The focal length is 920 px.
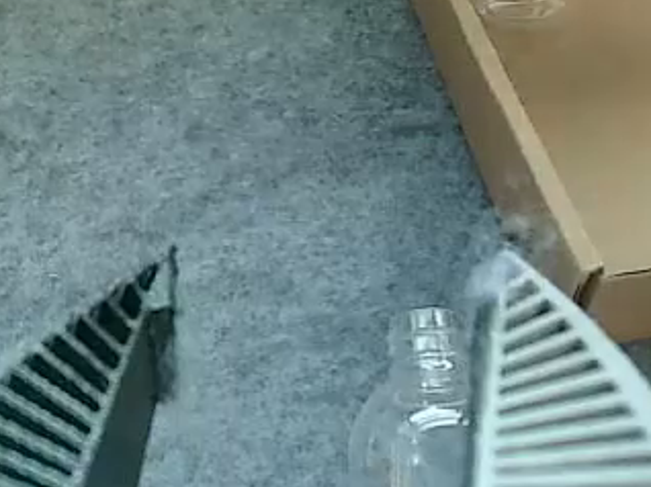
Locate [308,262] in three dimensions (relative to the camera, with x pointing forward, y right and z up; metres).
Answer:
(0.262, -0.005, -0.005)

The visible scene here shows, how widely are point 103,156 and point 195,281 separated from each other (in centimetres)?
5.4

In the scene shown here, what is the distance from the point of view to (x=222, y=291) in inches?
10.15

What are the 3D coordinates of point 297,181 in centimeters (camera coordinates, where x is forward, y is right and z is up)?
(27.5, -0.8, 1.8)

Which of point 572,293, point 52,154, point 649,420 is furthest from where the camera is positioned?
point 52,154

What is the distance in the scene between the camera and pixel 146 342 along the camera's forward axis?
12.0 cm

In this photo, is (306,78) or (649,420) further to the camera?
(306,78)

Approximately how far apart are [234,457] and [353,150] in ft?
0.319

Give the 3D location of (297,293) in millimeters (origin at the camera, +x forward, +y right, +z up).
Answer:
(257, -8, -14)

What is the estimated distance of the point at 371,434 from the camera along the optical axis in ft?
0.780

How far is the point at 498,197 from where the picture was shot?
25.8 centimetres

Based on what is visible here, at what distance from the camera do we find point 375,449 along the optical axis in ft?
0.775

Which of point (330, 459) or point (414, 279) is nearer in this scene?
point (330, 459)

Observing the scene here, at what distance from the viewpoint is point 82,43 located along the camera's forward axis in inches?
12.05

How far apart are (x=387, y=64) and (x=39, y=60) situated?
11.8 centimetres

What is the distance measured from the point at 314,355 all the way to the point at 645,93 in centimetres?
12.7

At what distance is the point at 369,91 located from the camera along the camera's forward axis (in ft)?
0.956

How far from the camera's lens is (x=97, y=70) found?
0.982 feet

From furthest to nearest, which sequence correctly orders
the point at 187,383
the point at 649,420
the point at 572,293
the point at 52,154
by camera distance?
the point at 52,154, the point at 187,383, the point at 572,293, the point at 649,420

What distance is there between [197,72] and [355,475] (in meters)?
0.137

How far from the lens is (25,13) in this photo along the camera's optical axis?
1.031ft

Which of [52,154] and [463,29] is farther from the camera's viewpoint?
[52,154]

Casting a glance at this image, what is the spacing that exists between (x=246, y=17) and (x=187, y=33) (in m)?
0.021
